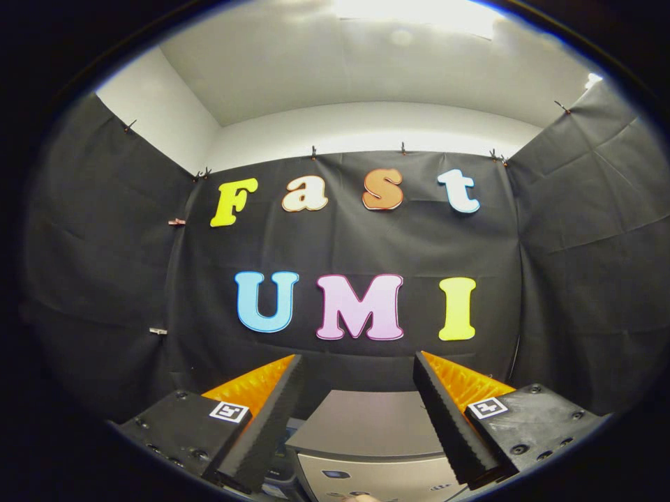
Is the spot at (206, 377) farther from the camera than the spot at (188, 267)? No.
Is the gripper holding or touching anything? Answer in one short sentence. No, the gripper is open and isn't holding anything.
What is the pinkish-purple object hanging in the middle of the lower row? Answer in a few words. A letter M
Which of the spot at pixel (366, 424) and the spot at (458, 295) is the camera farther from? The spot at (458, 295).
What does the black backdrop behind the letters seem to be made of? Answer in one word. Fabric
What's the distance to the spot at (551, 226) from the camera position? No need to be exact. 64 centimeters.
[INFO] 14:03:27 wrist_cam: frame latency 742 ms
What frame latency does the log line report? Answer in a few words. 742 ms
